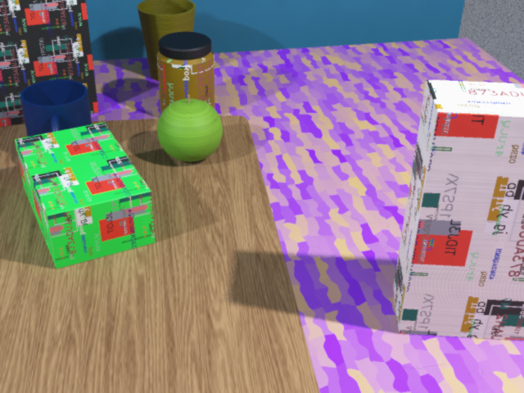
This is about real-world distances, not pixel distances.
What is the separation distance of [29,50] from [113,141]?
22.6 centimetres

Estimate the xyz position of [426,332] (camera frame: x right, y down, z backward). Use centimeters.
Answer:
(15.0, 12.3, -63.3)

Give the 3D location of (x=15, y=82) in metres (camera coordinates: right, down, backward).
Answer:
(-0.329, -0.153, -0.933)

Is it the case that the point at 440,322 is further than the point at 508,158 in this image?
Yes

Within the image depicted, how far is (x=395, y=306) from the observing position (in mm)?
662

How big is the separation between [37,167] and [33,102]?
0.602ft

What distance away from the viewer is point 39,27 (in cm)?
90.8

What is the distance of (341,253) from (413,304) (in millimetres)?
134

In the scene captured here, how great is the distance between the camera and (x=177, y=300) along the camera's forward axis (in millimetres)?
668

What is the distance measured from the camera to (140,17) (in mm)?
1049

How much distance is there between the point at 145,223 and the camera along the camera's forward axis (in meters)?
0.724

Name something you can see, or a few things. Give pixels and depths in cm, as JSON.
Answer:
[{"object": "jar", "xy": [185, 68], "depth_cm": 92.7}]

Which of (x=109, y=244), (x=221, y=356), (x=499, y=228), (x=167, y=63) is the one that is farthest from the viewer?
(x=167, y=63)

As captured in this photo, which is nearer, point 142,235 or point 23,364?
point 23,364

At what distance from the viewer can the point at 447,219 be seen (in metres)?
0.566

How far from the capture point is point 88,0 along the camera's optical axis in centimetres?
116.2

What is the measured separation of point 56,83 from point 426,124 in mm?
533

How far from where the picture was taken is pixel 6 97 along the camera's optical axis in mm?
938
